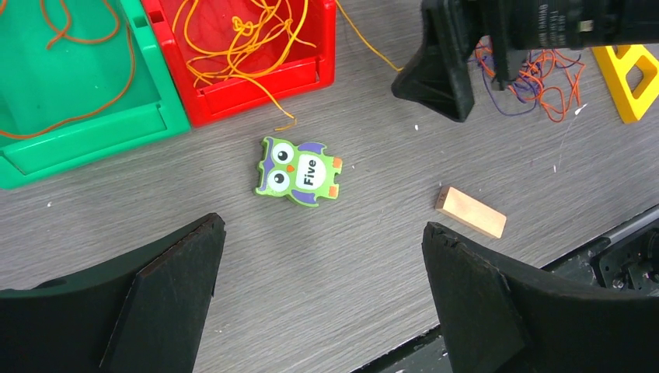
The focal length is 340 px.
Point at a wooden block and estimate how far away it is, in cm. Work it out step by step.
Location: (470, 211)
Edge pixels: (465, 224), (477, 200)
Apparent size = √((477 - 465)² + (224 - 200)²) = 27 px
Physical size ≈ 2.7 cm
Depth = focal length × physical size / apparent size = 340 × 2.7 / 27 = 34.0 cm
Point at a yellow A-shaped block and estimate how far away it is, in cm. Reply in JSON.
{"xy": [635, 100], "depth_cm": 41.8}
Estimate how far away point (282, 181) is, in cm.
27.4
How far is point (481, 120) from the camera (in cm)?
36.2
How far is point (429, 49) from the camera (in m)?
0.227
